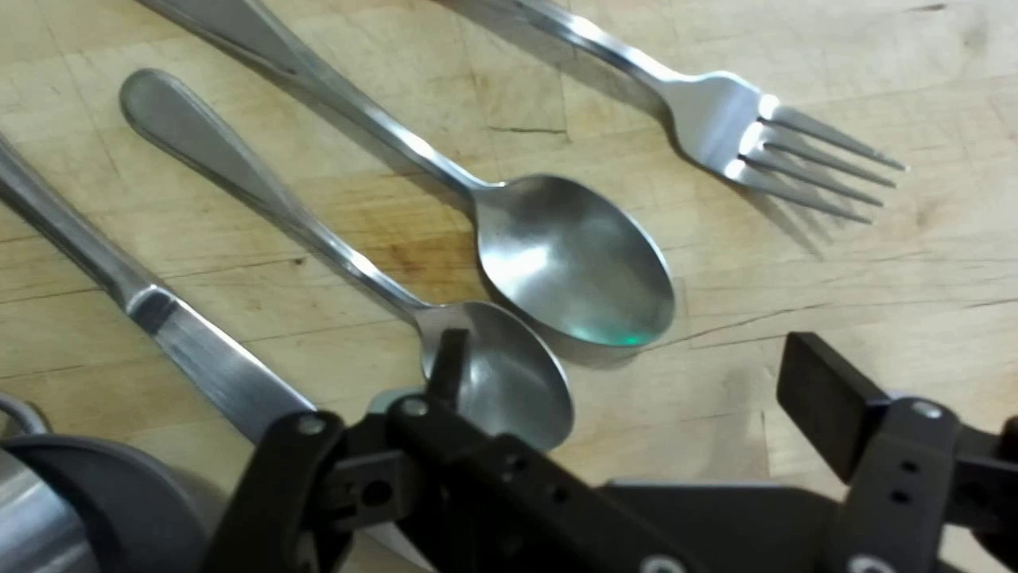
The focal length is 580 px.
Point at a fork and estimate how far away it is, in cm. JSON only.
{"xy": [740, 132], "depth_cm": 17.5}
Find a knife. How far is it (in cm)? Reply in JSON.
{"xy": [242, 387], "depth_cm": 18.3}
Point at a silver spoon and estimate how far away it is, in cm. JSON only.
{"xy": [570, 257], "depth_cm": 17.3}
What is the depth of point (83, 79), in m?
0.174
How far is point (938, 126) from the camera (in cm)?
17.8
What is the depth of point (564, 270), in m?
0.173
